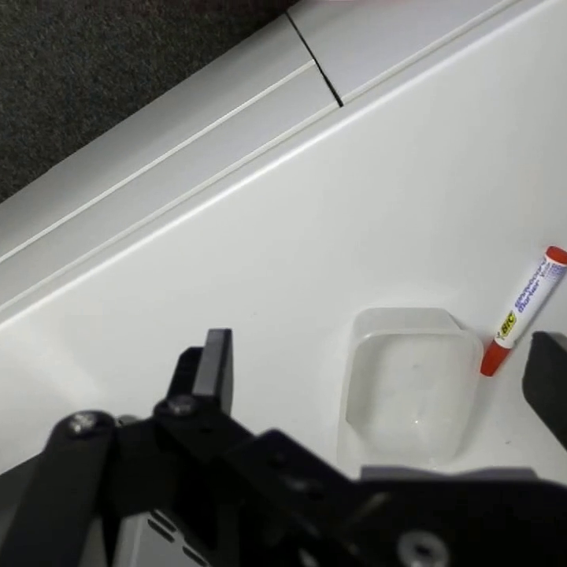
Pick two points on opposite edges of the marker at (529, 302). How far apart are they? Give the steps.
True span ≈ 13.7 cm
Edge pixels: (483, 374), (563, 250)
Span in the image = √((563 - 483)² + (374 - 250)²) = 148 px
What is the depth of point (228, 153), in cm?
50.1
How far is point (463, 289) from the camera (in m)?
0.49
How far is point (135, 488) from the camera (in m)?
0.11
